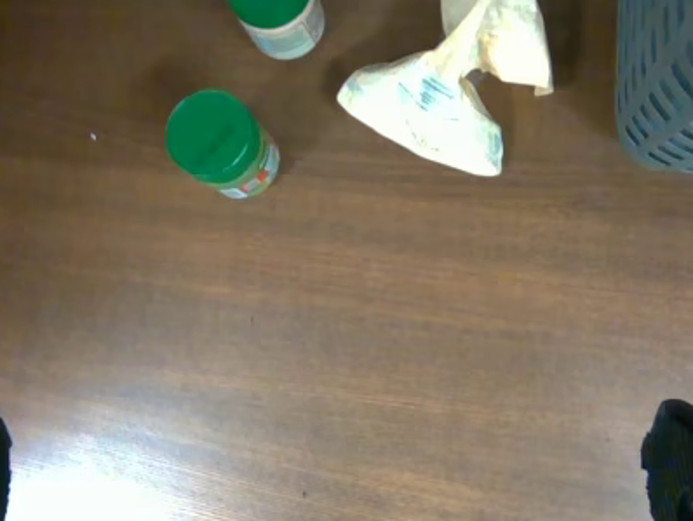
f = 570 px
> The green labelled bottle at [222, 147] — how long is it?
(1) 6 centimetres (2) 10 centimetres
(2)
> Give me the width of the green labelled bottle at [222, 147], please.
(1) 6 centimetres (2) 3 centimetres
(1)
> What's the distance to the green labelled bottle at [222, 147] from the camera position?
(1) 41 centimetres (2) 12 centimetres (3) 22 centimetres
(1)
